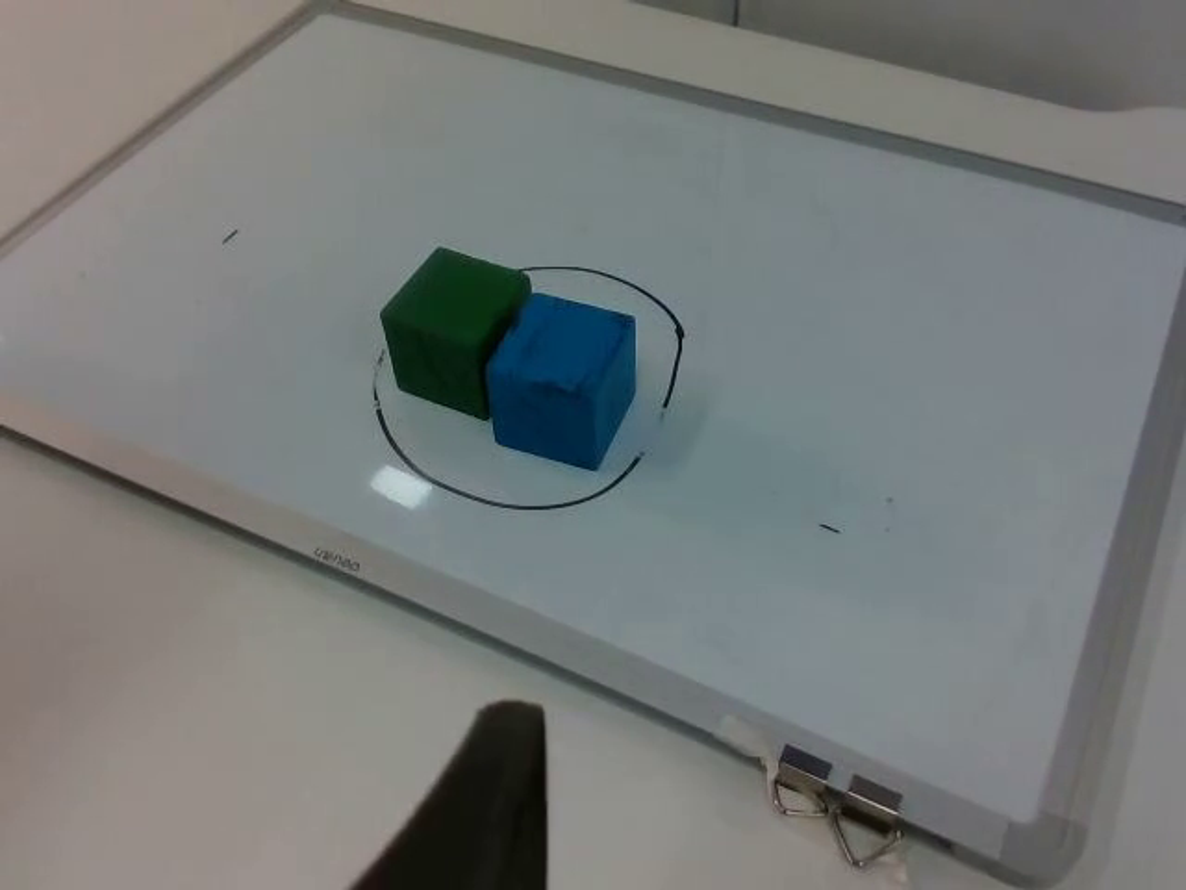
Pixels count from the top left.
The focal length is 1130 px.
Give your best guess for how wide the green cube seen at (449, 330) is. No need to be exact. Use a full sentence. Answer: To fit around the green cube seen at (449, 330), the fingers should spread 53 millimeters.
Give me the range from the camera to the blue cube seen at (562, 379). No need to be exact. Use a full sentence. Answer: The distance from the camera to the blue cube seen at (562, 379) is 453 millimeters.
How far are the blue cube seen at (562, 379) and the green cube seen at (449, 330) from each other? No need to be exact. Use a full sentence. Answer: A straight line from the blue cube seen at (562, 379) to the green cube seen at (449, 330) would be 58 millimeters long.
